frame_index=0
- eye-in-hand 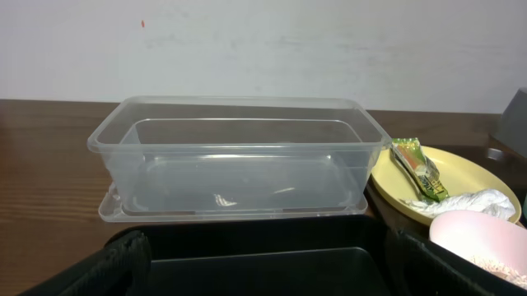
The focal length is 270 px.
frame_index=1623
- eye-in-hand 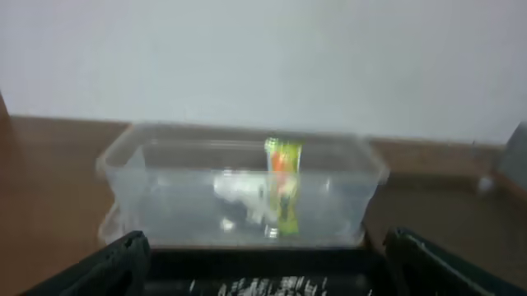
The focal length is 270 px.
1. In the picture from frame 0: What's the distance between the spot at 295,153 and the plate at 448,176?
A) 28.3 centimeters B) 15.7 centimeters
A) 28.3 centimeters
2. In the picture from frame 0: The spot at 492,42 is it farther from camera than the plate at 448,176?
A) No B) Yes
B) Yes
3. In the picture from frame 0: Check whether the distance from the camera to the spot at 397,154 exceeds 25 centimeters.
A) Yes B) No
A) Yes
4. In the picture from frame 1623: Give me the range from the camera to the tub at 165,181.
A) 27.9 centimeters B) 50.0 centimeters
A) 27.9 centimeters
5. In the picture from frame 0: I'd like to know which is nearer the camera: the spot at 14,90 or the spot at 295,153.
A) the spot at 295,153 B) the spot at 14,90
A) the spot at 295,153
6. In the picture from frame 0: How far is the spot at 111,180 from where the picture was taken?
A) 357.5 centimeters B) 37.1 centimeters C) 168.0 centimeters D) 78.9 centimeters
B) 37.1 centimeters
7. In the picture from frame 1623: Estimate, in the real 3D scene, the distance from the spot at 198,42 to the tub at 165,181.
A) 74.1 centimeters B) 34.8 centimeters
B) 34.8 centimeters
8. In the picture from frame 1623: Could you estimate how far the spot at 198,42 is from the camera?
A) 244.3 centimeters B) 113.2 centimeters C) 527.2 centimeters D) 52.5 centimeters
D) 52.5 centimeters
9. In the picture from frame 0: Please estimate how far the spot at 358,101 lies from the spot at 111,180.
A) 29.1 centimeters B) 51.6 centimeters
B) 51.6 centimeters
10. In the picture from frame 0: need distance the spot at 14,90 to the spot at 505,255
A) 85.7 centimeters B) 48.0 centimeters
A) 85.7 centimeters
